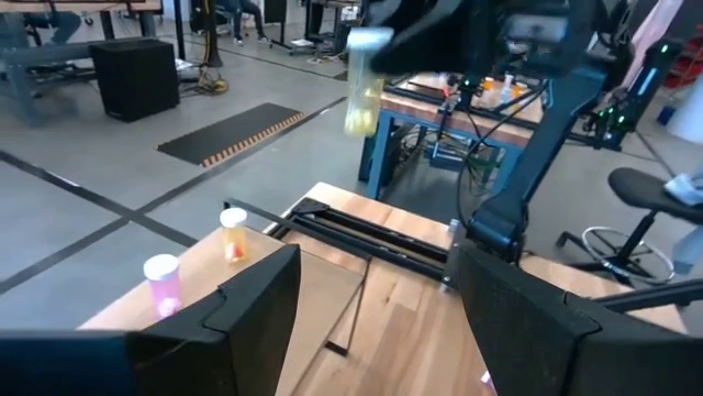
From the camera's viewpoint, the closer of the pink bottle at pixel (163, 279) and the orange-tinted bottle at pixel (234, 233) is the pink bottle.
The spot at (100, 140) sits 2.68 metres from the camera.
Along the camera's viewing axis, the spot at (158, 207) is 2.10 metres out.
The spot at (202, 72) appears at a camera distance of 4.09 metres.
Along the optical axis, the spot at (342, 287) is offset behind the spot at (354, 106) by 0.20 metres.
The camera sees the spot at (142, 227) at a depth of 1.93 metres.
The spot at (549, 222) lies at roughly 2.34 metres from the camera.
